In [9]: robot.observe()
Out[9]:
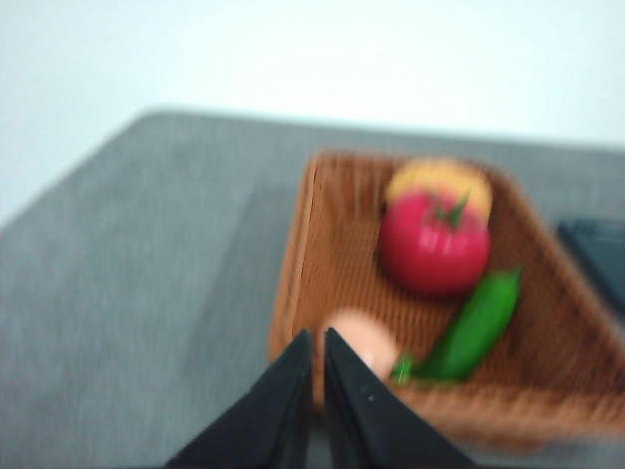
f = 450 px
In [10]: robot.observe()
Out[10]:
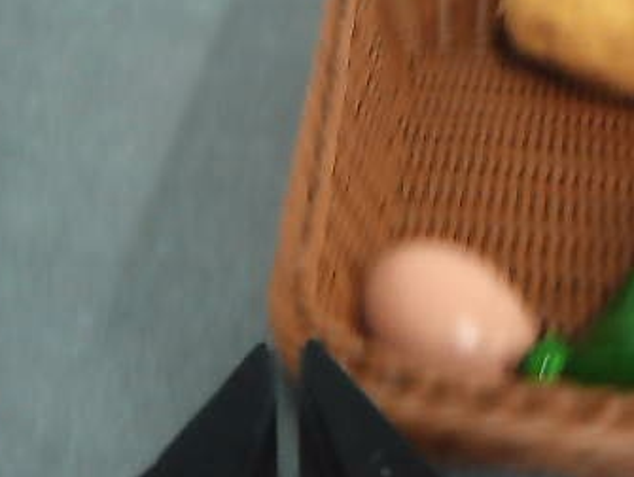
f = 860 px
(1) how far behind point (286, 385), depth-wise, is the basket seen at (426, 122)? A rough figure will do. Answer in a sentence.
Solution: The range offset of the basket seen at (426, 122) beyond point (286, 385) is 108 mm.
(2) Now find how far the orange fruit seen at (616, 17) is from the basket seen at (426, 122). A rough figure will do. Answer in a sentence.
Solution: Taking depth into account, the basket seen at (426, 122) and the orange fruit seen at (616, 17) are 88 mm apart.
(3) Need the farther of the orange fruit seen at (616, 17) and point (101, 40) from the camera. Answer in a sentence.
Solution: Of the pair the orange fruit seen at (616, 17) and point (101, 40), the one farther out is point (101, 40).
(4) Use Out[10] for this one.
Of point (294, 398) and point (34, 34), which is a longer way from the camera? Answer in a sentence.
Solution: Of point (294, 398) and point (34, 34), the one with the larger depth is point (34, 34).
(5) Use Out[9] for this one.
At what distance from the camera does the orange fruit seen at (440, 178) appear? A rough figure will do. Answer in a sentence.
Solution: The estimated depth of the orange fruit seen at (440, 178) from the camera is 396 mm.
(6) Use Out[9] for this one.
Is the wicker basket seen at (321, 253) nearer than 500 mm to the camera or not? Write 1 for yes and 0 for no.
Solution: 1
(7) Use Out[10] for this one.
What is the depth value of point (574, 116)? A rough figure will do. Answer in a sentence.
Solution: Point (574, 116) lies at roughly 383 mm from the camera.
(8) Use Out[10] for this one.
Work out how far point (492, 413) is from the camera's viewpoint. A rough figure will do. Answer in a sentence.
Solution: Point (492, 413) lies at roughly 197 mm from the camera.
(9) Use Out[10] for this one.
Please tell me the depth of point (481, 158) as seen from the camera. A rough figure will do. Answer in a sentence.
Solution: In camera coordinates, point (481, 158) has a depth of 358 mm.
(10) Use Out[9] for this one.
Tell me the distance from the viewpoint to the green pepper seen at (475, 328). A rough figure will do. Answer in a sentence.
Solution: Measured from the camera, the green pepper seen at (475, 328) is 286 mm away.
